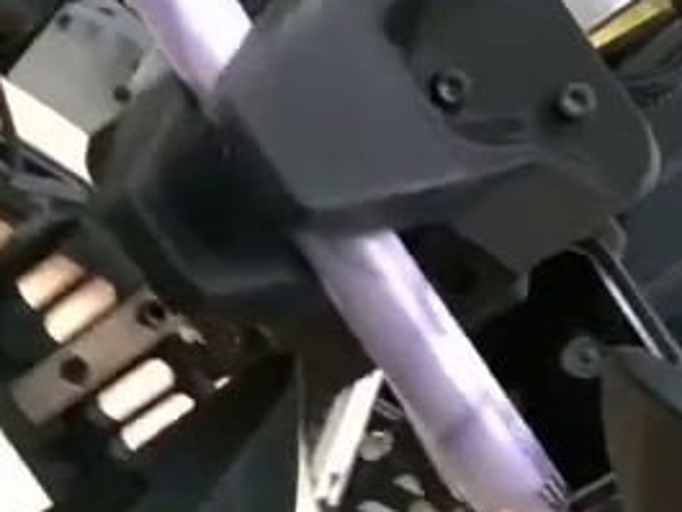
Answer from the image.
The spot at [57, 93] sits 2567 mm from the camera.
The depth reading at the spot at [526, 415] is 165 mm.
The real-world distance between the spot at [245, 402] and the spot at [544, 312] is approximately 90 mm.
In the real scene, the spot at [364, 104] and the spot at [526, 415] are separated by 94 mm, point to point.
